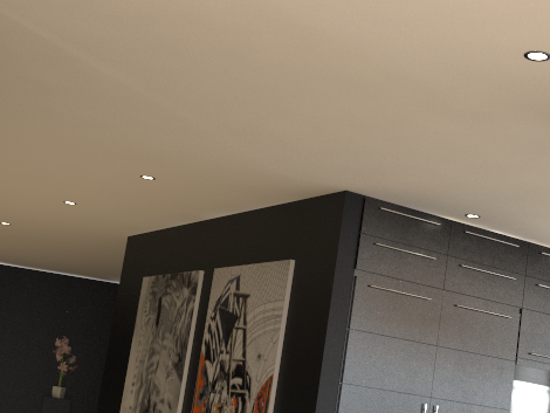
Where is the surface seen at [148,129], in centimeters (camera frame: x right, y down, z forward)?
(-70, -43, 585)

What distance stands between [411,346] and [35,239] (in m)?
5.46

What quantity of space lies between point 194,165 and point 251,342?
137 cm

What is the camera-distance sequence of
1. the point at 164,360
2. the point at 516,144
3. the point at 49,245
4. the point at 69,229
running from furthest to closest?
the point at 49,245
the point at 69,229
the point at 164,360
the point at 516,144

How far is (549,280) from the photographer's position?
7.32m

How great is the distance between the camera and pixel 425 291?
6767mm

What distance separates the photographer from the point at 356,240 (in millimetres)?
6558

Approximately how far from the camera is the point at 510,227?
273 inches

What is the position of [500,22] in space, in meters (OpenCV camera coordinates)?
(0.80, -0.65, 3.64)

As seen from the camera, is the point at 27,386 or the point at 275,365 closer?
the point at 275,365

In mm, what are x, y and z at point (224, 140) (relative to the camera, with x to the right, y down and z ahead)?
(-282, -366, 5845)

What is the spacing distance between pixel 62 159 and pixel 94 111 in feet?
4.53

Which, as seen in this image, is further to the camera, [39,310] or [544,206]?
[39,310]

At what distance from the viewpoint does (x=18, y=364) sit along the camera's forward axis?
1353cm

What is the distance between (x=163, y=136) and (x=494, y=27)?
8.81ft

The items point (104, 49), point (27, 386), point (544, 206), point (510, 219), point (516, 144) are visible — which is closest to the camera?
point (104, 49)

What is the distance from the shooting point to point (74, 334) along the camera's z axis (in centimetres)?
1374

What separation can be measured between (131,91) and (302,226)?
2090 mm

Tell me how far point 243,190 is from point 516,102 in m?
2.92

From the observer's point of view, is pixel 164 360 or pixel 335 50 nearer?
pixel 335 50

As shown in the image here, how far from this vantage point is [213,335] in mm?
7670

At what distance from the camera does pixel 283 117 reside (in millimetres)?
5215

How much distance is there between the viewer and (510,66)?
4.03m
